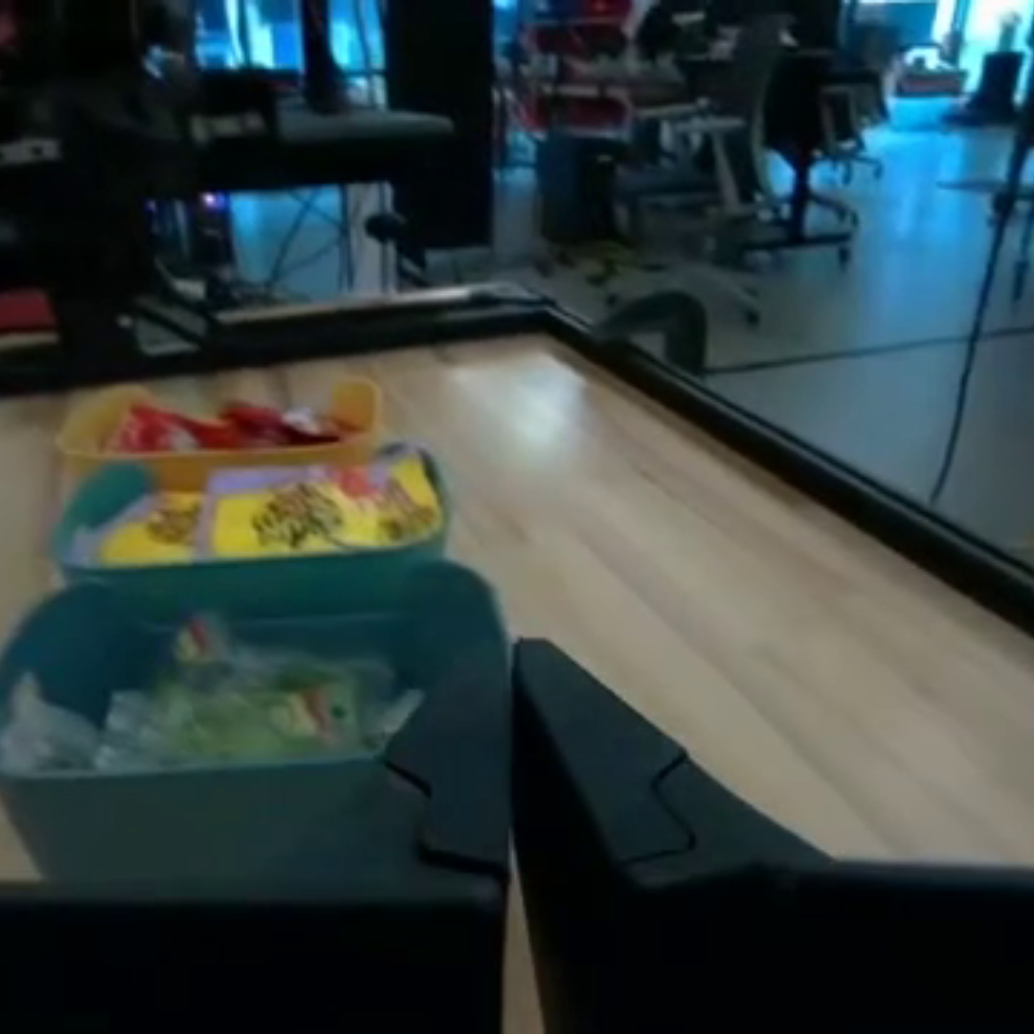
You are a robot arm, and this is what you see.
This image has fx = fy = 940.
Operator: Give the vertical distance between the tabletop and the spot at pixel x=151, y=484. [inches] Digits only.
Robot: 1.9
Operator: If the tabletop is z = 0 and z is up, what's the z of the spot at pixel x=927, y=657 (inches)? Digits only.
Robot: 0.0
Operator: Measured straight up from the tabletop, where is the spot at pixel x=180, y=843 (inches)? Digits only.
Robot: 1.3
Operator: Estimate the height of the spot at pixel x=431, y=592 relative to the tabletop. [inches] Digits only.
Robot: 1.9
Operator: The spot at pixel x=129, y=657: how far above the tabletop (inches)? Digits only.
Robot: 1.4
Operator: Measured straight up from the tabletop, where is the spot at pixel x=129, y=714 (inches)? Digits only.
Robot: 1.7
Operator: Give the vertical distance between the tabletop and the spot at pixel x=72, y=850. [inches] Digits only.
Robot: 1.3
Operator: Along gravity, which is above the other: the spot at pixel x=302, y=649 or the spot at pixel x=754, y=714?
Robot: spot at pixel x=302, y=649
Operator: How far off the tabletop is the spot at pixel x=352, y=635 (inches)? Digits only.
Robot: 1.4
